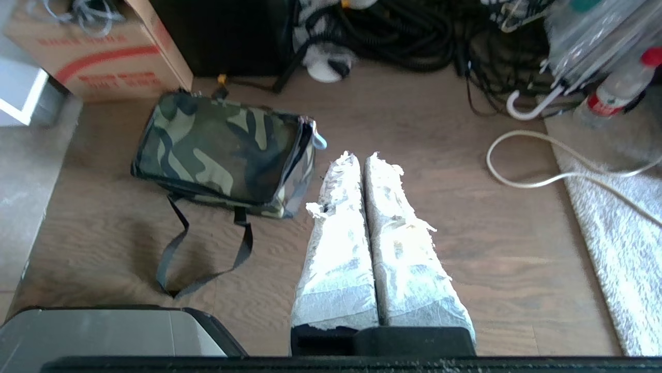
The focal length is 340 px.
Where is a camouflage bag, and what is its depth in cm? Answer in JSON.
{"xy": [226, 152], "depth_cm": 63.0}
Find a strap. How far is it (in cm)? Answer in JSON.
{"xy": [244, 252], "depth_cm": 66.5}
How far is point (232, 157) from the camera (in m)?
0.626
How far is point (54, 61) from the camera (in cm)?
78.2
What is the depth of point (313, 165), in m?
0.761
